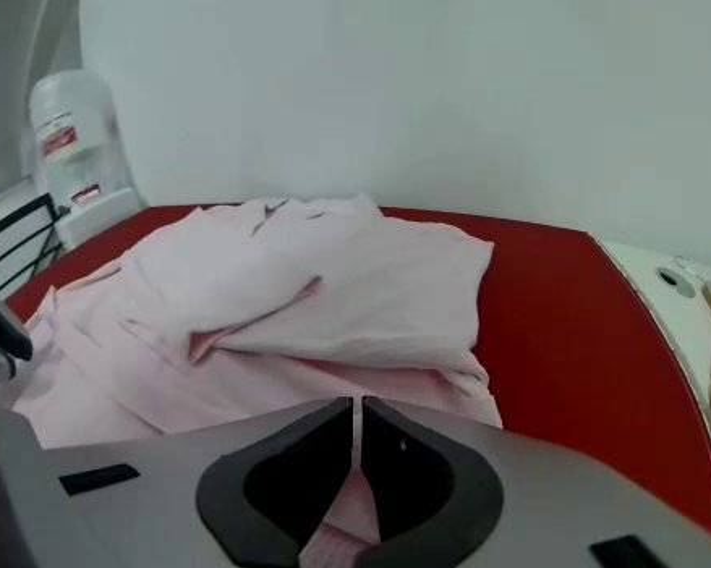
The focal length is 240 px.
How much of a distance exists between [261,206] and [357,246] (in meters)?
0.245

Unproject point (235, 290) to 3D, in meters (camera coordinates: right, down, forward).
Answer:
(-0.110, 0.006, 0.212)

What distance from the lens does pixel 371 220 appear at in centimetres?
33.4

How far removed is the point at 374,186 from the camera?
0.401 m

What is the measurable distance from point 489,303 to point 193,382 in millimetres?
231

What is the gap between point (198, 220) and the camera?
39.3cm

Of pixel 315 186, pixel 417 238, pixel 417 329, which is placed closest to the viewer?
pixel 417 329

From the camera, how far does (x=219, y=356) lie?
0.511ft

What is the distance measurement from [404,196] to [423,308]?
0.272 metres

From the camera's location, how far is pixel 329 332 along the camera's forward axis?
0.165 metres

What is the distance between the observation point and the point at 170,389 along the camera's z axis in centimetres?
13.3

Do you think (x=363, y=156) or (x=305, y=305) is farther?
(x=363, y=156)

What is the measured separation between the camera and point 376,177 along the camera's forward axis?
39.1cm

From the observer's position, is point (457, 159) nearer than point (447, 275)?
No

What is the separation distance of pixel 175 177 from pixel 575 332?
0.875m

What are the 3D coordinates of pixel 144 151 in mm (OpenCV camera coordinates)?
(-658, -413, 567)

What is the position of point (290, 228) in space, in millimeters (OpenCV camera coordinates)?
(-97, -82, 355)

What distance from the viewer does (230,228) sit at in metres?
0.348

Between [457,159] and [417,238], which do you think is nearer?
[417,238]

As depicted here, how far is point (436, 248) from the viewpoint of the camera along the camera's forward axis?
0.253 meters

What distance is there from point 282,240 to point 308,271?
12.0 cm

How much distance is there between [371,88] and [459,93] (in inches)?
5.09

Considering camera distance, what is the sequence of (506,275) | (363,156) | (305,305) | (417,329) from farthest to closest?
1. (363,156)
2. (506,275)
3. (305,305)
4. (417,329)
